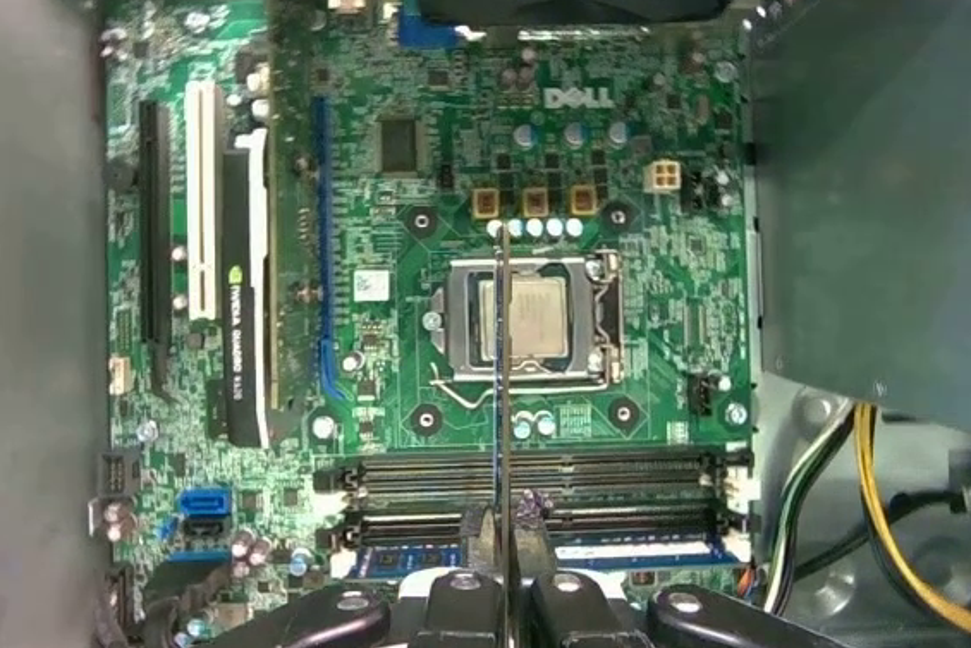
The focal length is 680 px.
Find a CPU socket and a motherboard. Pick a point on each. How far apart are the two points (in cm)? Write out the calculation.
CPU socket: at (567, 298), depth ≈ 25.5 cm
Motherboard: at (327, 164), depth ≈ 25.7 cm
Gap in the image plane ≈ 10.3 cm
Depth gap = 25.7 - 25.5 = 0.2 cm
Total distance = sqrt(gap in the image plane^2 + depth gap^2) = sqrt(10.3^2 + 0.2^2) = 10.3 cm
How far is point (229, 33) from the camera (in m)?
0.260
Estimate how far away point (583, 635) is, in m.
0.091
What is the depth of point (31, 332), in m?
0.217
